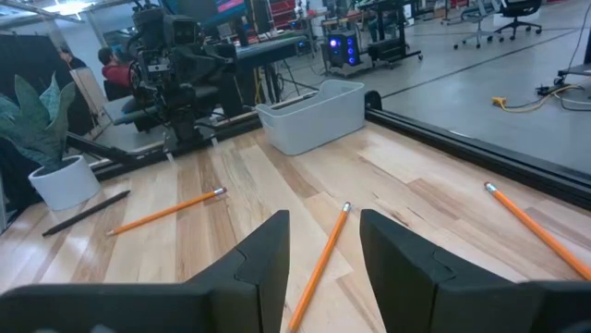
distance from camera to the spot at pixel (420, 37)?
Its depth is about 5.53 metres.
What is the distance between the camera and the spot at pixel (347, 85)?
The depth is 0.63 metres.
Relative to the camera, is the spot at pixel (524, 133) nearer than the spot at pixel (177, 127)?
No
